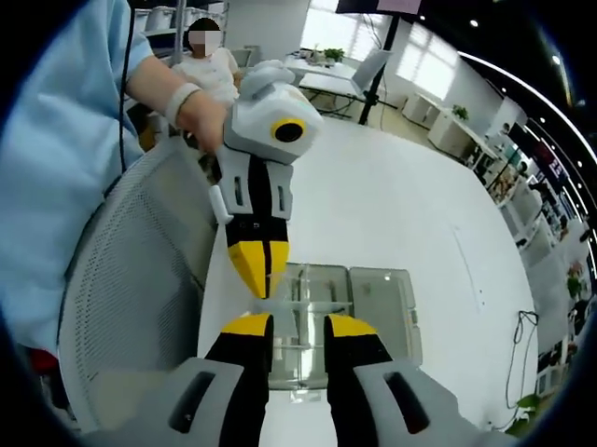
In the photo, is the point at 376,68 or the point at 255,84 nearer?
the point at 255,84

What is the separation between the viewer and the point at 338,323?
9.5 centimetres

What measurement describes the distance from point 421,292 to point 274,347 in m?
0.272

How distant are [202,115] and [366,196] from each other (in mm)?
364

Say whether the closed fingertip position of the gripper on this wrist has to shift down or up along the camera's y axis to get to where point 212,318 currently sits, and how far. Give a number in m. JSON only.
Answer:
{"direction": "down", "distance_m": 0.061}

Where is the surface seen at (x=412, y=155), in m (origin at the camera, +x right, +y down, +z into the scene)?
(0.437, -0.280, 0.633)

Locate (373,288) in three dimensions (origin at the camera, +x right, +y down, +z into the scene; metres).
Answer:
(0.109, 0.089, 0.266)

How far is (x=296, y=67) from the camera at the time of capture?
1.518 meters

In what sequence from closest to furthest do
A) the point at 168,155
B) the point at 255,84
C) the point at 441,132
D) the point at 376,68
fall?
the point at 255,84 < the point at 168,155 < the point at 376,68 < the point at 441,132

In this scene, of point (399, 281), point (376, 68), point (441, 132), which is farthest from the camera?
point (441, 132)

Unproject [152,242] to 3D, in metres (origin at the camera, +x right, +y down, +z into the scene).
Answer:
(-0.199, 0.020, 0.214)

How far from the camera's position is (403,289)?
27.1 centimetres

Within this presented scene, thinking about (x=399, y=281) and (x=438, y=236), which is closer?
(x=399, y=281)

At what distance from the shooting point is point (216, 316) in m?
0.233

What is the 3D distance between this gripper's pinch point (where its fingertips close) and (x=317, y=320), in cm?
14.5

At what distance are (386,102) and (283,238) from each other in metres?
5.031

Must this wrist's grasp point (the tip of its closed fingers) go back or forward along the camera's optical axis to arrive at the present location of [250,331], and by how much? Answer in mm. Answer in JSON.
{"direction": "back", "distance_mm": 43}

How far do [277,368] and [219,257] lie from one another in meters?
0.182

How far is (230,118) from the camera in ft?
0.457

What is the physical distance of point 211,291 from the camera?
0.251 metres

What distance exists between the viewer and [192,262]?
28.3cm

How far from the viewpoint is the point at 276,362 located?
0.687ft

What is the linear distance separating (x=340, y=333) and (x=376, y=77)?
98.6 centimetres

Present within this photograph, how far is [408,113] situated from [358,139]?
429.2 cm

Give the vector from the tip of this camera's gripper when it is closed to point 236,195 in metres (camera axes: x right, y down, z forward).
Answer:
(-0.056, -0.089, 0.030)

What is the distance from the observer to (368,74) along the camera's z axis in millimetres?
586

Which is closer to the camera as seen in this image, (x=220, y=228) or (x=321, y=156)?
(x=220, y=228)
